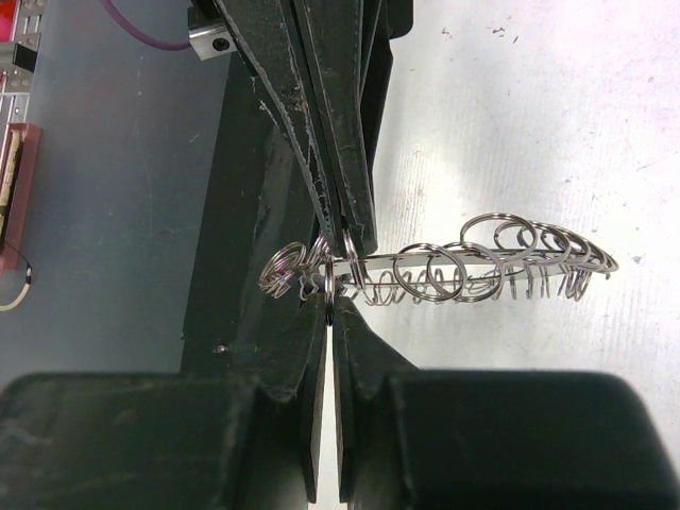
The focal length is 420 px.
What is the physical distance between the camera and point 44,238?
0.556 metres

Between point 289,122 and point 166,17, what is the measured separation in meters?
0.499

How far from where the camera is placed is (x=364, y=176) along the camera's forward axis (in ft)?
0.354

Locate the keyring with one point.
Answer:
[489,266]

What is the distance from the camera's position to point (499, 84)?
1.058 feet

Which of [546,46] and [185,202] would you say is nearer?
[546,46]

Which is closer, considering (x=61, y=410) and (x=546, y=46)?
(x=61, y=410)

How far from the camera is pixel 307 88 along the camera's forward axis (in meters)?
0.102

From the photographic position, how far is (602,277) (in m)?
0.281

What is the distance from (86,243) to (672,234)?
58.7 centimetres

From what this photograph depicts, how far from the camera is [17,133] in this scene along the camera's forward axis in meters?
0.568

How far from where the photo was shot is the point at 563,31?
0.306 metres

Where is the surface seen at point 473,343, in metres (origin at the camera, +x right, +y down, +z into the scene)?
(0.102, 0.068, 0.314)

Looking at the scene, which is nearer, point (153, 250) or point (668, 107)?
point (668, 107)

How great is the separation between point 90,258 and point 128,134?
15.9 cm

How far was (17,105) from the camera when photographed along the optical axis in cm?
61.3

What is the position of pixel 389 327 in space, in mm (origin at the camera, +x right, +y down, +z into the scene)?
(42, 61, 343)

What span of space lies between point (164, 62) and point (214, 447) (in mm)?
550
